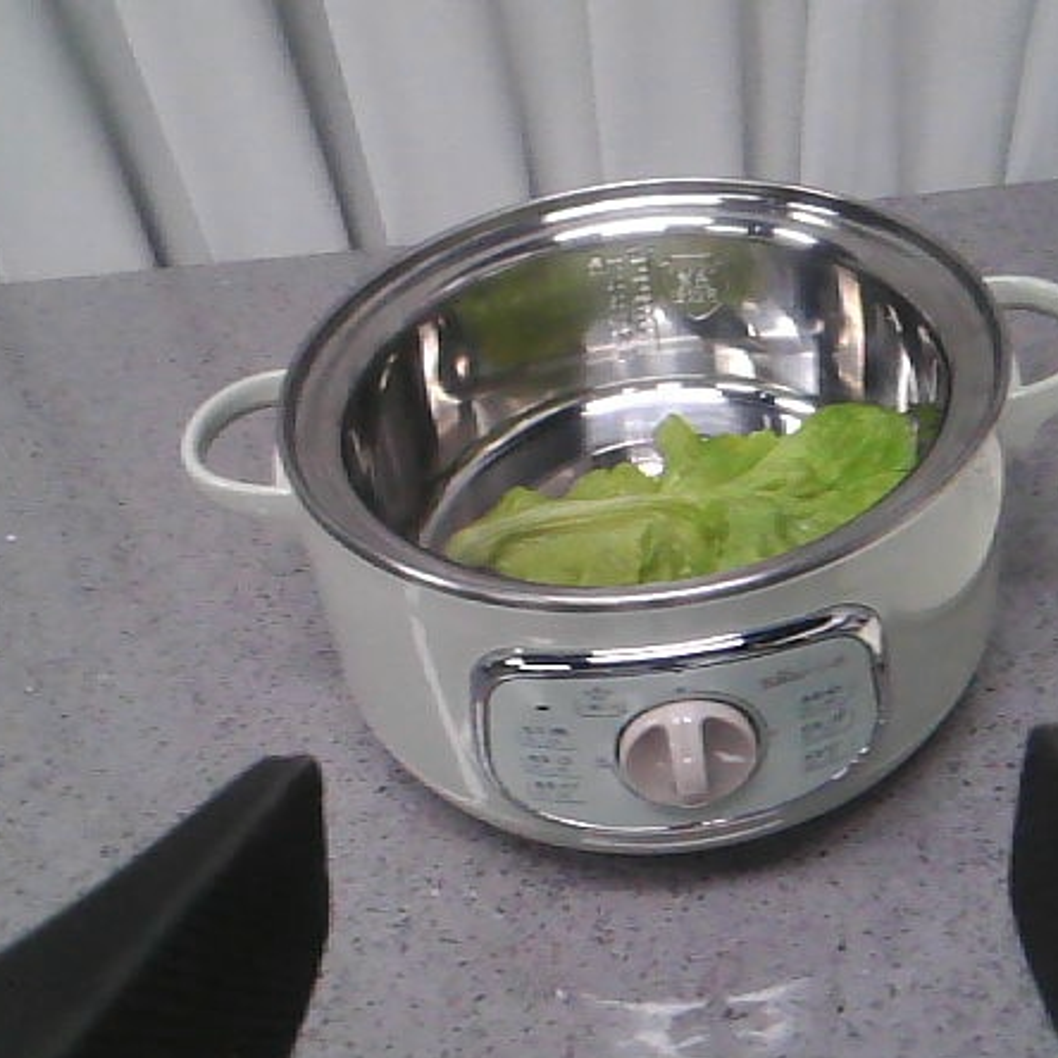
(1) For a two-finger grasp, how wide is the steel pot at [403, 644]?
Solution: 0.252 m
(2) What's the distance from my viewpoint to the steel pot at [403, 644]?
Solution: 0.339 m
(3) Where along the depth axis is the single lettuce leaf at [713, 489], counting from the camera?
Solution: 0.424 m
